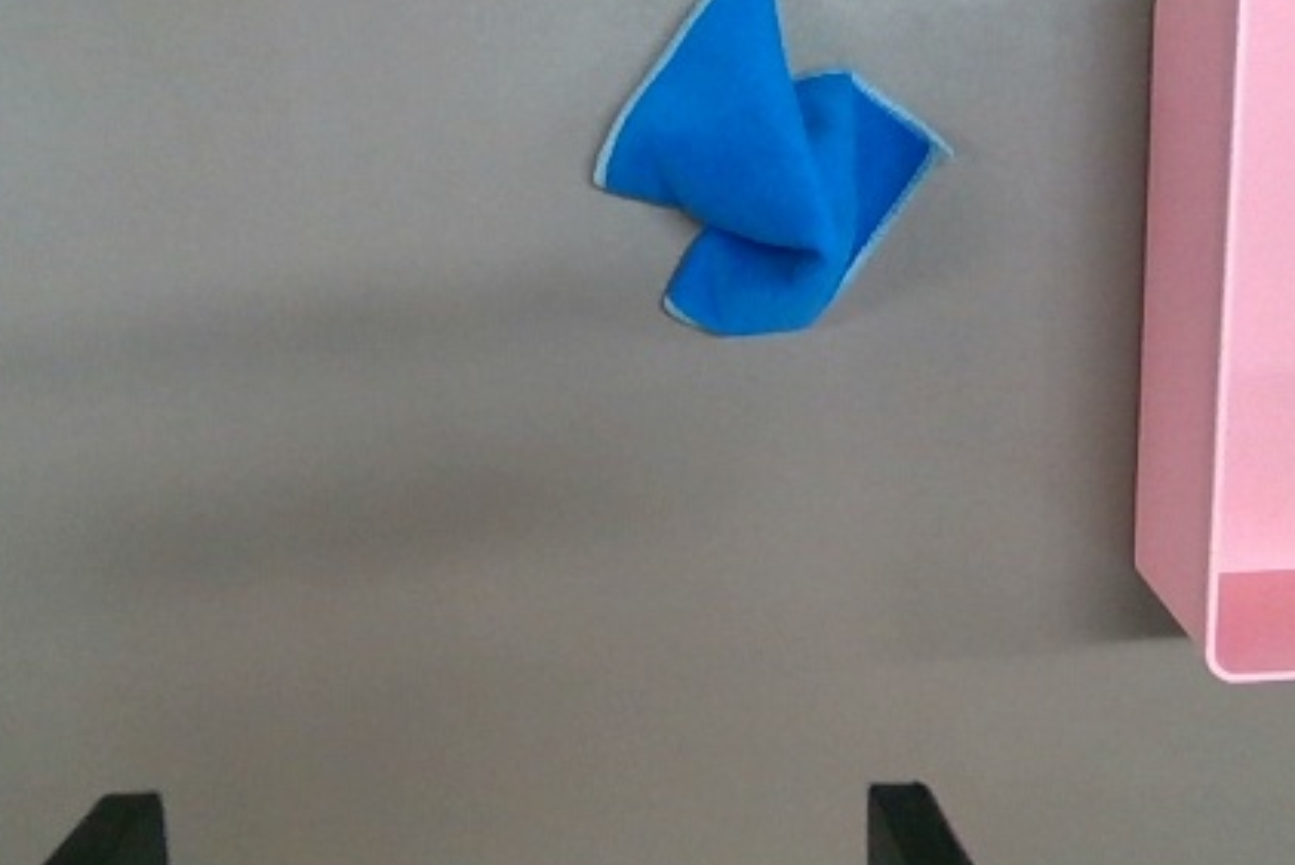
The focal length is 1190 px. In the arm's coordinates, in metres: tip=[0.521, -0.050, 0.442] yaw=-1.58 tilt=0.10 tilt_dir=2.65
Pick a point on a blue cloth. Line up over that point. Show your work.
Blue cloth: at (795, 173)
Spot straight below the gripper: (609, 313)
Offset right in the picture ≈ 0.081 m
Offset up in the picture ≈ 0.072 m
Picture right, in the arm's axes = (cos(yaw), sin(yaw)) = (cos(-1.58), sin(-1.58)) = (-0.009, -1.000)
Picture up, in the arm's axes = (-sin(yaw), cos(yaw)) = (1.000, -0.009)
Move = offset right · picture right + offset up · picture up = 0.081 · (-0.009, -1.000) + 0.072 · (1.000, -0.009) = (0.071, -0.082) m
New position = tip + move = (0.521, -0.050) + (0.071, -0.082) = (0.592, -0.132) m
Length of the move = √(0.071² + (-0.082)²) = 0.108 m
Lined up already (within 0.02 m)? 0.108 ≥ 0.02, so no
